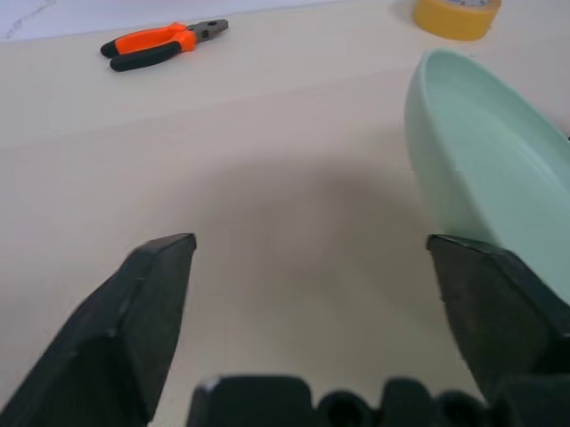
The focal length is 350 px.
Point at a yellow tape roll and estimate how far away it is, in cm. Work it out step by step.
Position in the image: (442, 18)
Endpoints: (415, 20), (492, 20)
Apparent span = 492 - 415 = 77 px
Physical span ≈ 9.8 cm
Distance = focal length * physical span / apparent span = 350 * 9.8 / 77 = 44.5 cm
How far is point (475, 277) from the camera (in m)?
0.079
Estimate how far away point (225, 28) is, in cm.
42.1
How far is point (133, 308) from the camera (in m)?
0.063
